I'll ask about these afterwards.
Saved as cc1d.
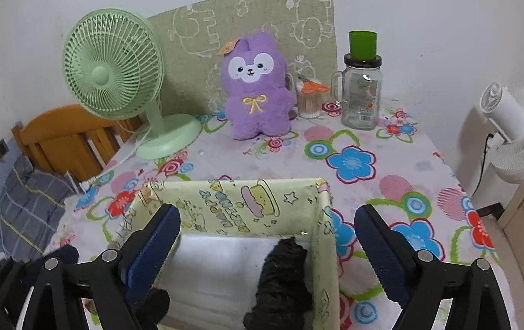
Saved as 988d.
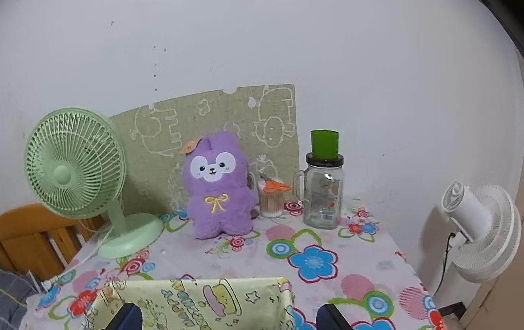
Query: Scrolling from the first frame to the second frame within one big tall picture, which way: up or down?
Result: up
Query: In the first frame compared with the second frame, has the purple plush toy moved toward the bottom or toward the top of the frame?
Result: toward the top
